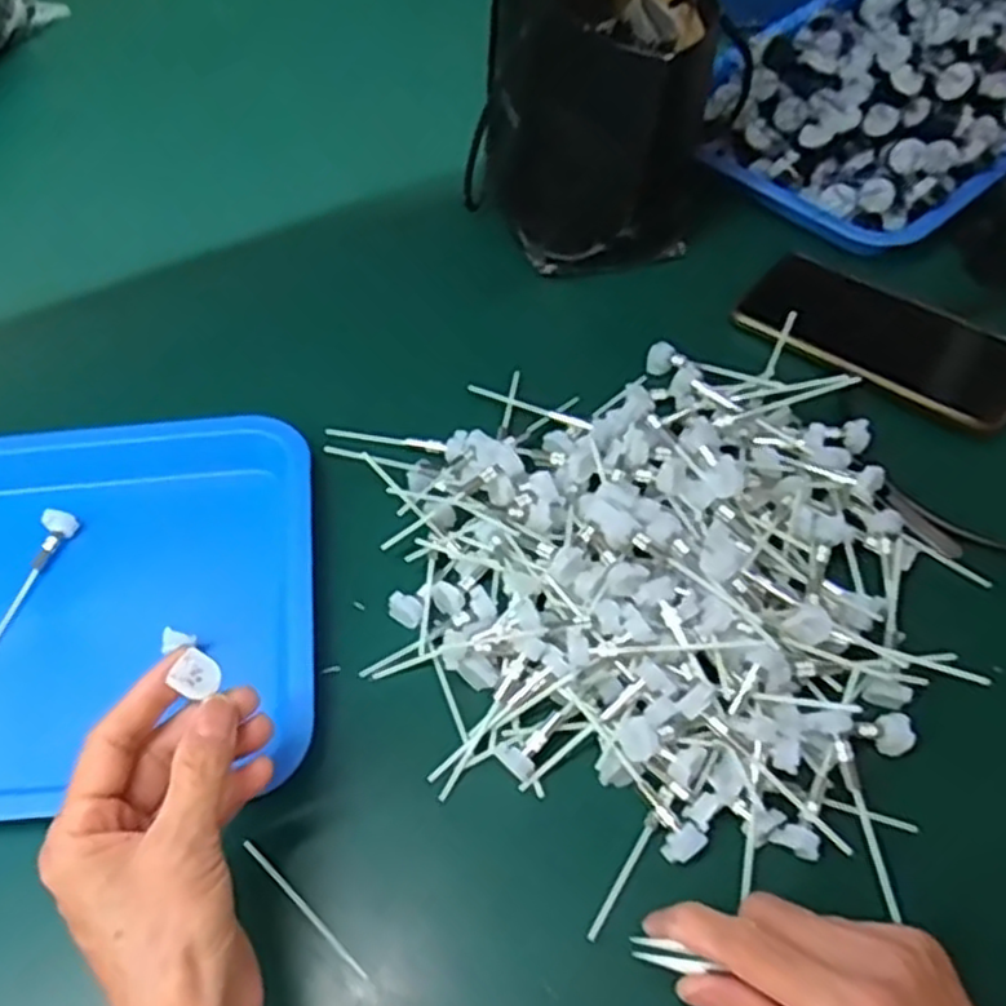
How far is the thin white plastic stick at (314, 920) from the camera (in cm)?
37.7
